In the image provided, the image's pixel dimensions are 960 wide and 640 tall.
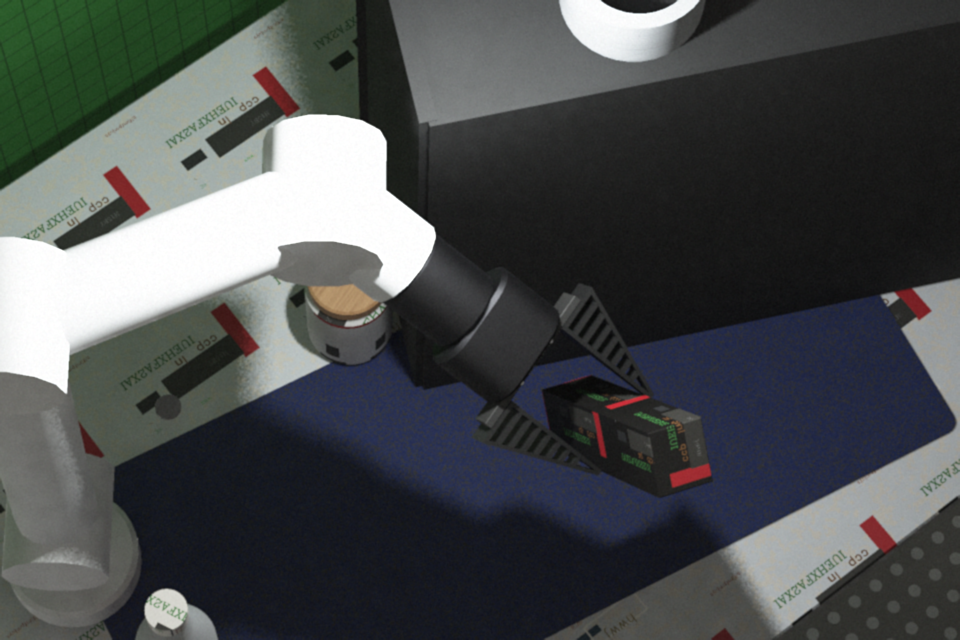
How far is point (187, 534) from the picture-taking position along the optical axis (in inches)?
86.47

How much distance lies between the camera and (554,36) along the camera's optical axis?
1798mm

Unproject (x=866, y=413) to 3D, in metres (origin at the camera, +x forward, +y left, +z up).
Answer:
(2.248, -0.316, -0.076)

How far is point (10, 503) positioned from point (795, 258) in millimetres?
637

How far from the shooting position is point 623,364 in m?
1.87

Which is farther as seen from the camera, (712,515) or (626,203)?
(712,515)

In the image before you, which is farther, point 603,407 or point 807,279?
point 807,279

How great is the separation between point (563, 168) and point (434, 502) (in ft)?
1.38

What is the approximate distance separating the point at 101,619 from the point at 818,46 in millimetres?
756

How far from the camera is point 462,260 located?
5.917 feet

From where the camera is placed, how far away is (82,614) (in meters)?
2.14

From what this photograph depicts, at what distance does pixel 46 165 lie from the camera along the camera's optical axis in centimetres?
231.0

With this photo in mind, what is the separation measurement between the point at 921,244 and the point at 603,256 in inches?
11.56

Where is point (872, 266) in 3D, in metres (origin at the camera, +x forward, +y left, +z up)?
(2.217, -0.316, 0.043)

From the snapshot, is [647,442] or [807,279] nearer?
[647,442]

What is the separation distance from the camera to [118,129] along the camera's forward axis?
7.625ft

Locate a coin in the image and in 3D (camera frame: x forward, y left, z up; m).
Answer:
[168, 407], at (2.235, 0.253, -0.071)

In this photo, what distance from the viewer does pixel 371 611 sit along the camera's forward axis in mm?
2178
